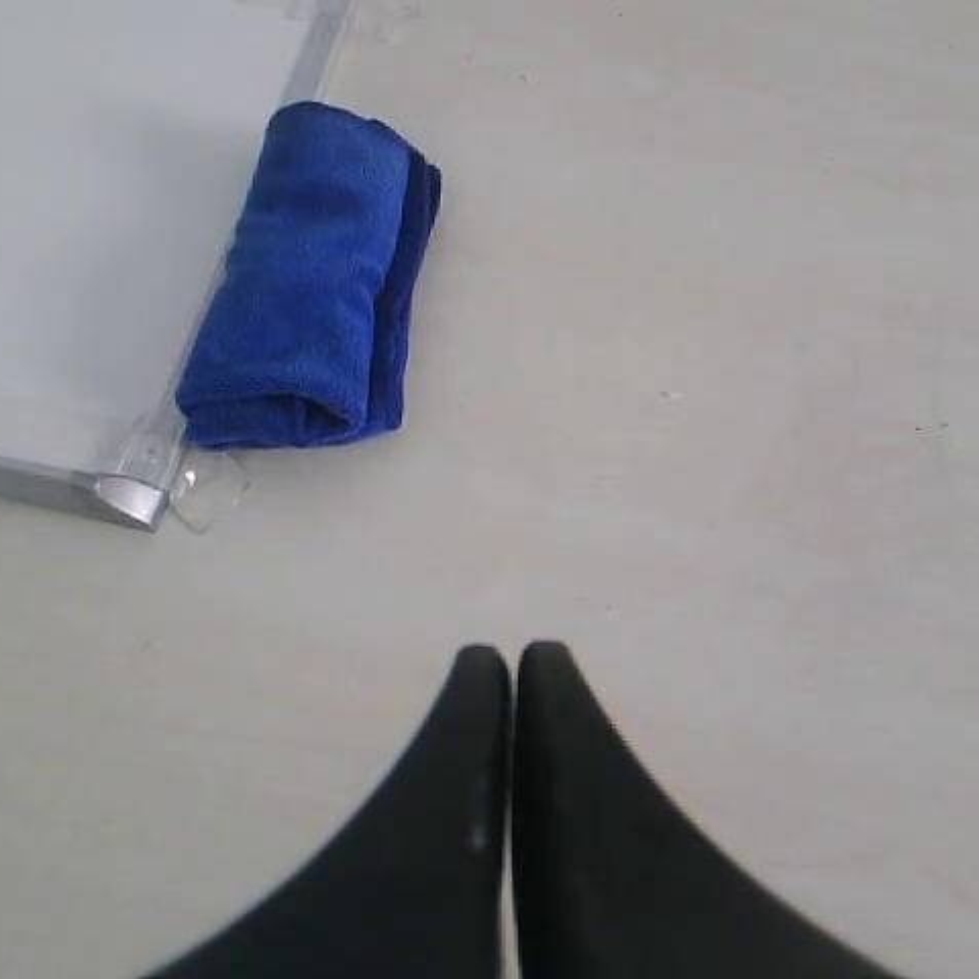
**Question:** Suppose the picture is rotated 270 degrees counterclockwise. Is the blue cloth at (x=300, y=347) then in the top or bottom half?
**Answer:** Top.

**Question:** If one sentence says the whiteboard at (x=68, y=143) is not left of centre and another says the whiteboard at (x=68, y=143) is not right of centre, which sentence is wrong, the second or the first?
**Answer:** The first.

